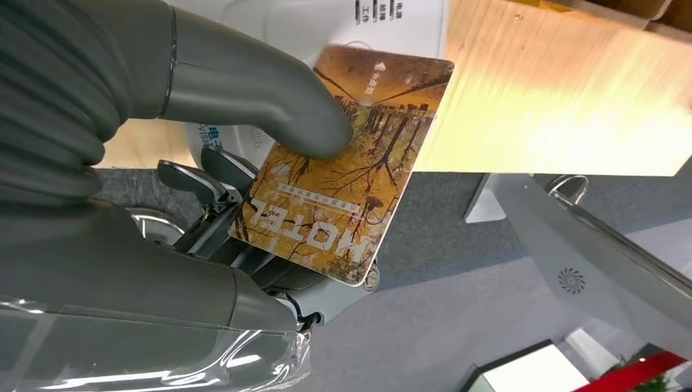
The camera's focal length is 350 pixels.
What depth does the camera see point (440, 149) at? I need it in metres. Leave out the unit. 0.256
